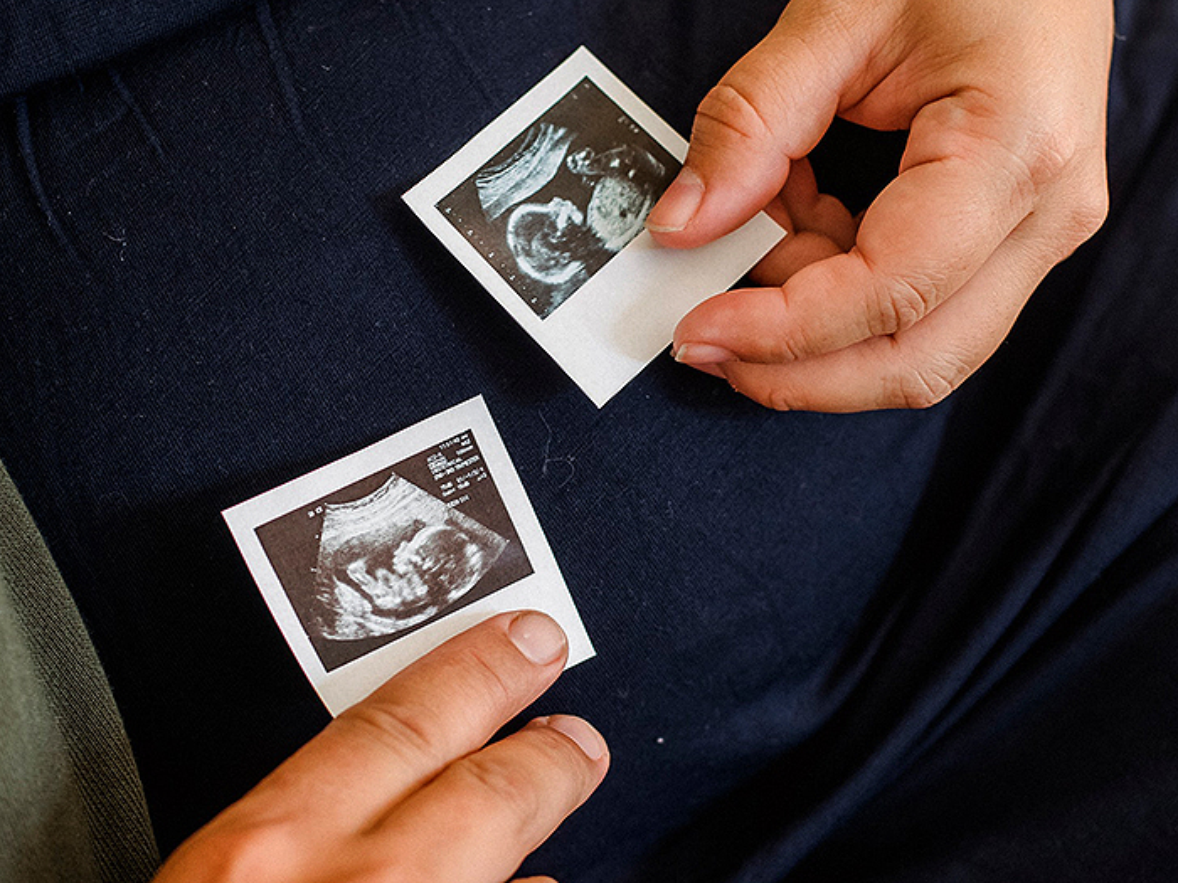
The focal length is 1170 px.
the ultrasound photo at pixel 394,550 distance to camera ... 26.6cm
